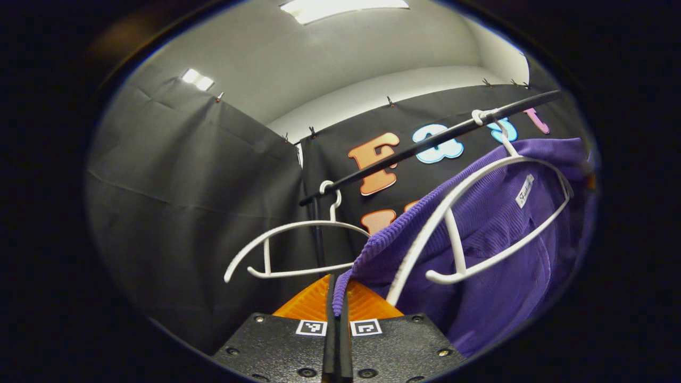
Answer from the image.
Of point column 378, row 265 and point column 328, row 93, the one in front from the camera's view is point column 378, row 265.
Of point column 464, row 225 and point column 309, row 142, the one sitting further away is point column 309, row 142.
The z-distance from the camera to point column 347, row 304 is 8.7 cm.
Ranking point column 389, row 277 and point column 370, row 70 by depth, the farther comes out as point column 370, row 70.
Measured point to point, point column 389, row 277 and point column 464, row 225 are 9.8 cm apart.
